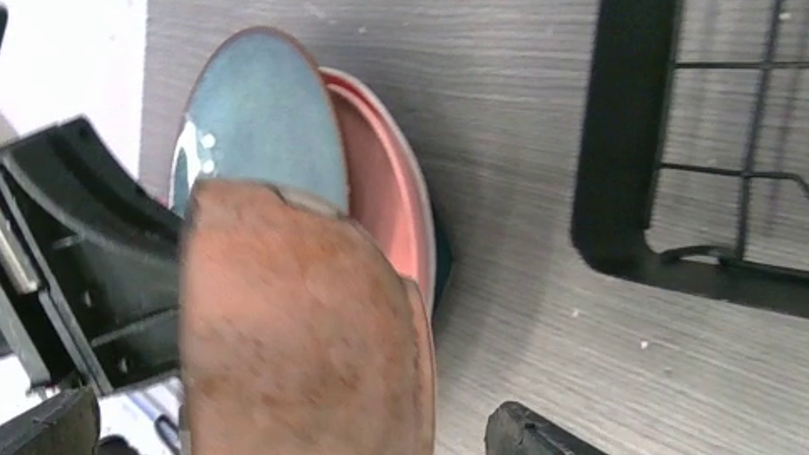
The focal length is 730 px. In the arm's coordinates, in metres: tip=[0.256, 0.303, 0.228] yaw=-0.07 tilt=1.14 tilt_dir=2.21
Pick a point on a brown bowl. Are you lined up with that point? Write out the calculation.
Brown bowl: pixel (306, 332)
Spot straight below the gripper: (753, 334)
Error right in the picture ≈ -0.015 m
Error up in the picture ≈ 0.013 m
Picture right, in the arm's axes = (cos(yaw), sin(yaw)) = (cos(-0.07), sin(-0.07)) = (0.998, -0.070)
Picture up, in the arm's axes = (-sin(yaw), cos(yaw)) = (0.070, 0.998)
Move = error right × picture right + error up × picture up = -0.015 × (0.998, -0.070) + 0.013 × (0.070, 0.998) = (-0.014, 0.014) m
Target = tip + move = (0.256, 0.303) + (-0.014, 0.014) = (0.242, 0.317) m
Distance to move = √((-0.014)² + 0.014²) = 0.01980 m
Lined up (within 0.02 m)? 0.01980 < 0.02, so yes
